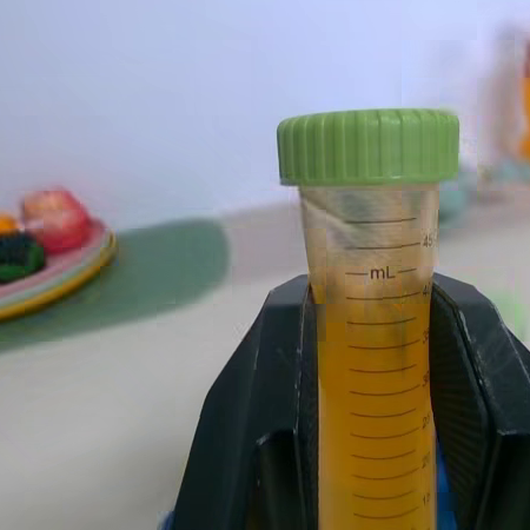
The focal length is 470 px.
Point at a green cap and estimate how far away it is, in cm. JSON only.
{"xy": [356, 147], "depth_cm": 7.8}
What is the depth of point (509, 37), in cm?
58.7
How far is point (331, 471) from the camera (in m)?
0.10
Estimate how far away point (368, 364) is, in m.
0.09
